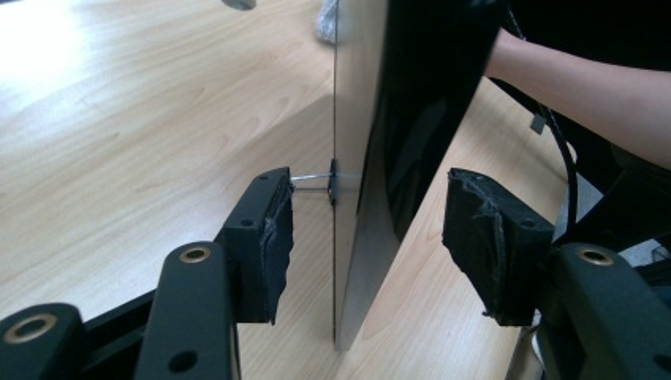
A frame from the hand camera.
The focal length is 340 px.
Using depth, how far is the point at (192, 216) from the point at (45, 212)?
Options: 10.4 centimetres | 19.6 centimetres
10.4 centimetres
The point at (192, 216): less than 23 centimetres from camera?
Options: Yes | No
No
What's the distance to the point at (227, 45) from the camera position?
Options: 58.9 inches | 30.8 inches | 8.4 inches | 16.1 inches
16.1 inches
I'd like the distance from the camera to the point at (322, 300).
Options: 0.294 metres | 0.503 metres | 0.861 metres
0.294 metres
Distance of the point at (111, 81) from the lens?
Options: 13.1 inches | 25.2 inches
13.1 inches
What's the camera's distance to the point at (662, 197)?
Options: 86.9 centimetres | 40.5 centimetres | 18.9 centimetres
40.5 centimetres
